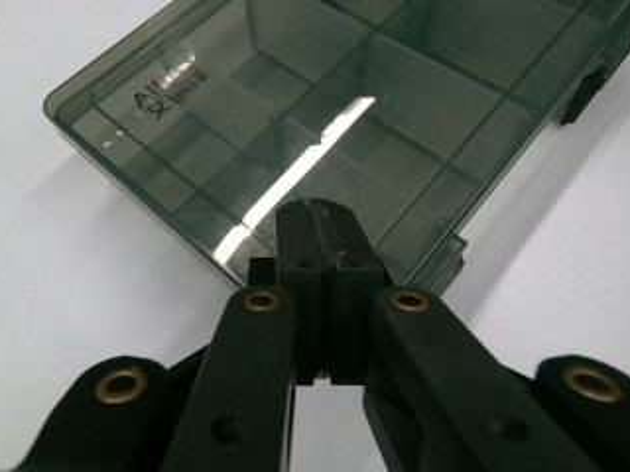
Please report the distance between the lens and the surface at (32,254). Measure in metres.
0.166 m.
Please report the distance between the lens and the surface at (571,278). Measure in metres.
0.160 m.
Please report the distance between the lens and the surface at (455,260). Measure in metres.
0.125 m.
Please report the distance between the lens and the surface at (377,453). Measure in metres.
0.136 m.
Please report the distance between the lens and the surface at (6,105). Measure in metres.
0.201 m.
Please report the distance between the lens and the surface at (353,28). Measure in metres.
0.157 m.
